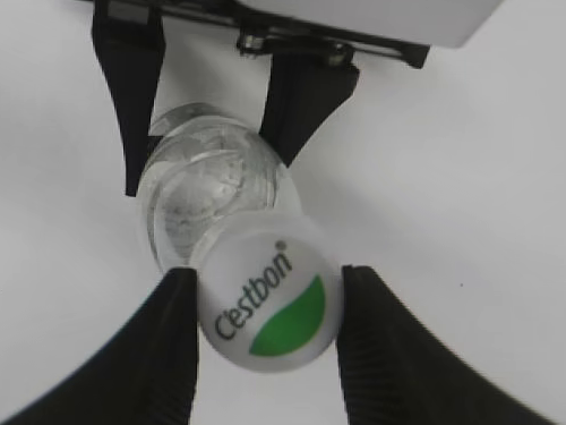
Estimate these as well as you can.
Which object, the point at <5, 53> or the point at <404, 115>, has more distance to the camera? the point at <404, 115>
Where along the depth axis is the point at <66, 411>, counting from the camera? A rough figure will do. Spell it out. seven centimetres
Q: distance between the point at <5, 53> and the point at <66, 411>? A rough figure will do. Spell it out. twenty-five centimetres
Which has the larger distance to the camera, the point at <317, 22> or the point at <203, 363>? the point at <203, 363>
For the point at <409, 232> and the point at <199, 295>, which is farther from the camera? the point at <409, 232>
